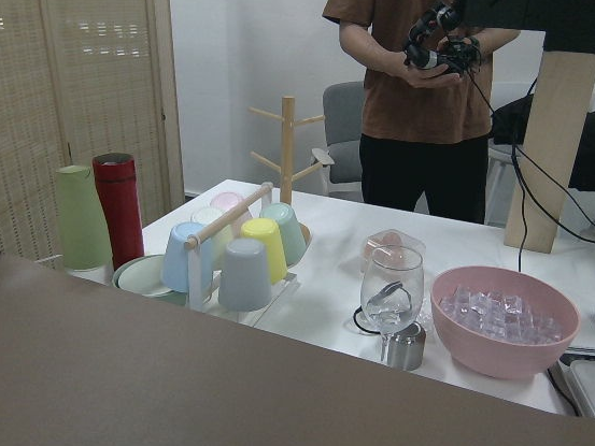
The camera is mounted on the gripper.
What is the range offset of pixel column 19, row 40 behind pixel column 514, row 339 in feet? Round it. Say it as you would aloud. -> Two feet.
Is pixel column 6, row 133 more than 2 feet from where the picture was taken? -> Yes.
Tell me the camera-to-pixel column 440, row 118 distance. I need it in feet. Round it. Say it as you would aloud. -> Five feet.
